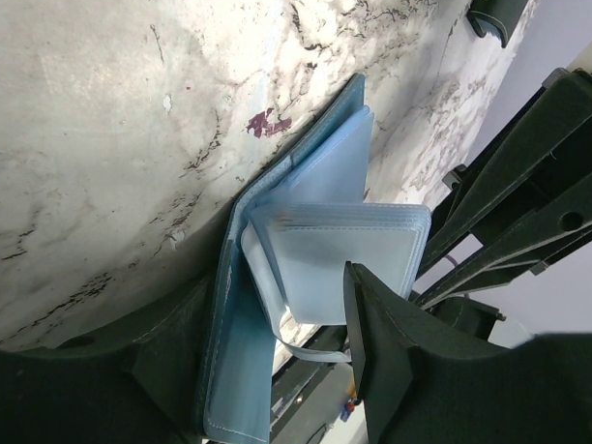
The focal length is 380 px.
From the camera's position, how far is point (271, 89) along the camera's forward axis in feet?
0.411

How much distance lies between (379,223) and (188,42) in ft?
0.284

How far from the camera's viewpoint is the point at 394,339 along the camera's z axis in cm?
7.7

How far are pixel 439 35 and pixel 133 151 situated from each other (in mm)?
220

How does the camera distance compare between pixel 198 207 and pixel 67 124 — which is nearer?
pixel 67 124

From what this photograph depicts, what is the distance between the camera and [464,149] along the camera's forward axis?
0.579 metres

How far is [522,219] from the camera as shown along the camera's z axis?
0.599 feet

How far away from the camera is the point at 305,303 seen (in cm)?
19.0

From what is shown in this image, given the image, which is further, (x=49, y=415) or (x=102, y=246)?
(x=102, y=246)

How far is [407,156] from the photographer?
1.025 feet

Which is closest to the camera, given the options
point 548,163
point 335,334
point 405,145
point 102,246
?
point 102,246

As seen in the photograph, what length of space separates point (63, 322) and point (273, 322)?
0.336 feet

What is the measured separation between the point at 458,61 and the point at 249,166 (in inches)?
9.88

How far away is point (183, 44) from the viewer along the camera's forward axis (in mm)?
90

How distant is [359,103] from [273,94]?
0.066 m

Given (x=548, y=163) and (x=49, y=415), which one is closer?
(x=49, y=415)

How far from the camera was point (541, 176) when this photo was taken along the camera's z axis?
187 millimetres

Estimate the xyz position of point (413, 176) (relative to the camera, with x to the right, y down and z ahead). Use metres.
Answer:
(0.114, -0.044, 0.367)

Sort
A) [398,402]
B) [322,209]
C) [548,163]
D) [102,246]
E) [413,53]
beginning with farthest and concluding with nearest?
[413,53], [548,163], [322,209], [102,246], [398,402]

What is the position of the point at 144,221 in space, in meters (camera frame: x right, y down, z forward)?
(-0.042, 0.000, 0.107)

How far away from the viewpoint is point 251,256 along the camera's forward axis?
14.9cm

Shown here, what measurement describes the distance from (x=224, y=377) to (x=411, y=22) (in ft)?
0.619

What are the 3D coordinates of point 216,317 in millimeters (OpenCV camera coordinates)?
(-27, 32, 127)
